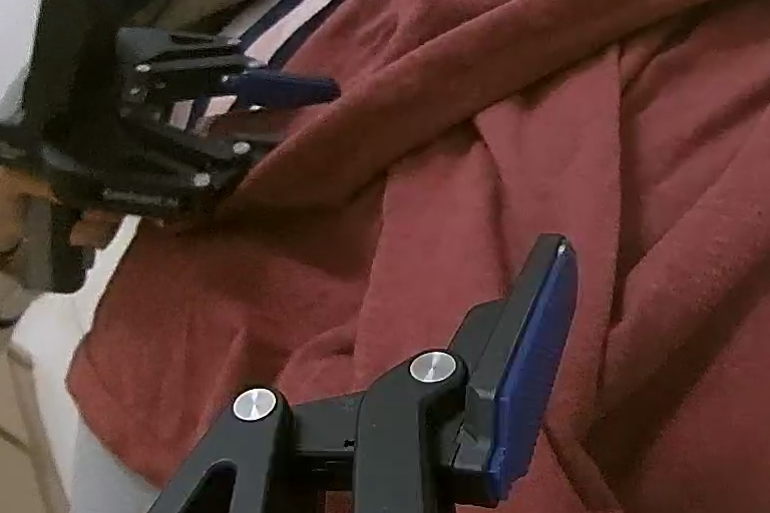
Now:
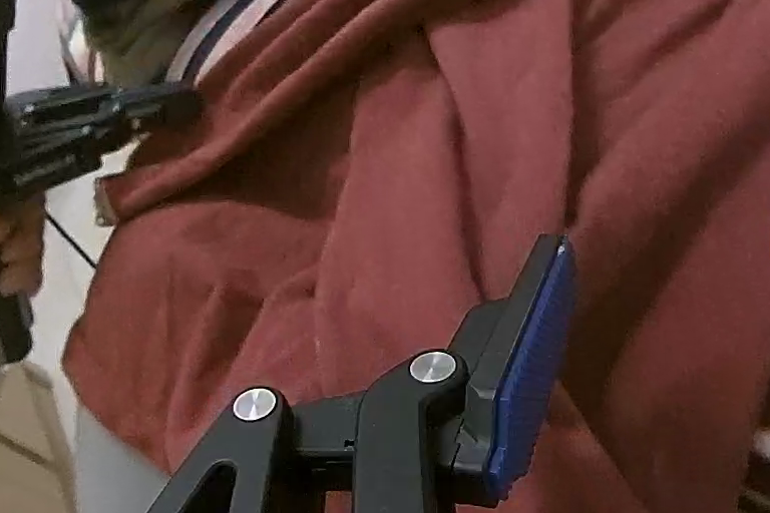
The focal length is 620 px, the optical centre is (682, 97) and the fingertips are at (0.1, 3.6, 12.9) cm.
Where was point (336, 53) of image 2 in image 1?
[370, 104]
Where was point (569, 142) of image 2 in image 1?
[616, 234]
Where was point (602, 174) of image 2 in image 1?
[645, 269]
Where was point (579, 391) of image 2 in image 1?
[604, 460]
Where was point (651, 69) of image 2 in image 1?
[692, 155]
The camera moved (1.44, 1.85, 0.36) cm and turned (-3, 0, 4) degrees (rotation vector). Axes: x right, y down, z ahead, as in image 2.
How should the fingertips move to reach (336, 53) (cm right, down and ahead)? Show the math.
In image 1: (370, 104)
Lens distortion: too large to triangulate
Estimated depth ≈ 22.8 cm
Right of the camera ≈ -14.4 cm
Down from the camera ≈ -1.8 cm
From the fingertips = (right, down, depth) - fingertips = (-14.4, -1.8, 22.8) - (0.1, 3.6, 12.9) = (-14.5, -5.4, 9.9) cm
Between the fingers? no
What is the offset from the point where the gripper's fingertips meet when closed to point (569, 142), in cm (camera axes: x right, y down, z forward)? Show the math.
In image 1: (616, 234)
Lens distortion: small
With the camera's turn undone = (616, 234) rotated by (3, 0, -4) degrees = (625, 205)
Shift in y = 205 - 142 = 63 px
Pixels from centre = 205 - 97 = 108 px
Depth = (focal length · move down - pixels from centre · move ahead) / shift = (620 · 1.85 - 108 · 0.36) / 63 = (1147 - 38.88) / 63 = 1108.12 / 63 = 17.6 cm
Right of the camera = (x - centre x) · depth / focal length = (569 - 682) · 17.6 / 620 = -3.2 cm
Down from the camera = (y - centre y) · depth / focal length = (142 - 97) · 17.6 / 620 = 1.3 cm
From the fingertips = (right, down, depth) - fingertips = (-3.2, 1.3, 17.6) - (0.1, 3.6, 12.9) = (-3.3, -2.3, 4.7) cm
Between the fingers? no
